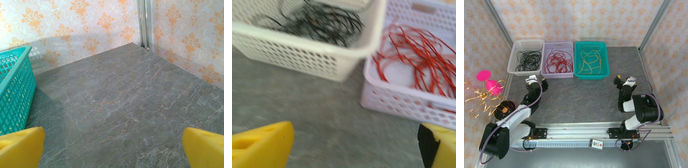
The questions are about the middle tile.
In this picture, how far from the camera is the lilac basket @ [405, 102]?

21 centimeters

How far forward is the white basket @ [301, 57], measured from the fingertips along where the gripper points?

13 centimeters

what's the side-to-side gap from the fingers to the lilac basket @ [405, 102]

7 centimeters right

The white basket @ [301, 57] sideways from the fingers: how far?

8 centimeters left

